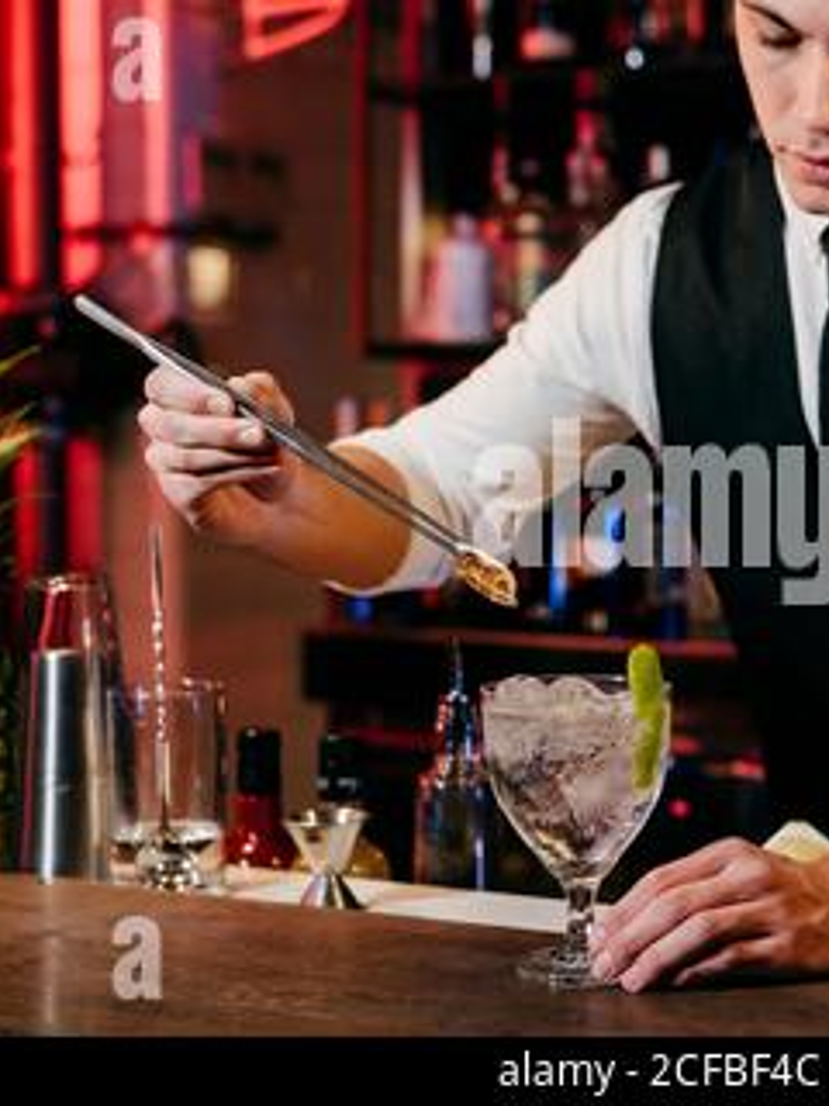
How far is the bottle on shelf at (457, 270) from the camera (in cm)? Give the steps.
Opposite edges: (457, 213), (457, 343)
Actual span ≈ 23.3 cm
Span in pixels = 343 − 213 = 130 px
Focal length ≈ 2300 px
Depth = focal length × actual span ÷ span in pixels = 2300 × 23.3 ÷ 130 = 412.2 cm
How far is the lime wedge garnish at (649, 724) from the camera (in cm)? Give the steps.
Opposite edges: (641, 643), (652, 783)
Actual span ≈ 9.0 cm
Span in pixels = √((652 − 641)² + (783 − 643)²) = 140 px
Depth = focal length × actual span ÷ span in pixels = 2300 × 9.0 ÷ 140 = 147.9 cm
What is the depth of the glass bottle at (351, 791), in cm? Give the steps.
Opposite edges: (332, 729), (363, 876)
Actual span ≈ 13.2 cm
Span in pixels = √((363 − 332)² + (876 − 729)²) = 150 px
Depth = focal length × actual span ÷ span in pixels = 2300 × 13.2 ÷ 150 = 202.4 cm
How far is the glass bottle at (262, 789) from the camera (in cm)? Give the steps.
Opposite edges: (261, 726), (261, 868)
Actual span ≈ 13.0 cm
Span in pixels = 868 − 726 = 142 px
Depth = focal length × actual span ÷ span in pixels = 2300 × 13.0 ÷ 142 = 210.6 cm
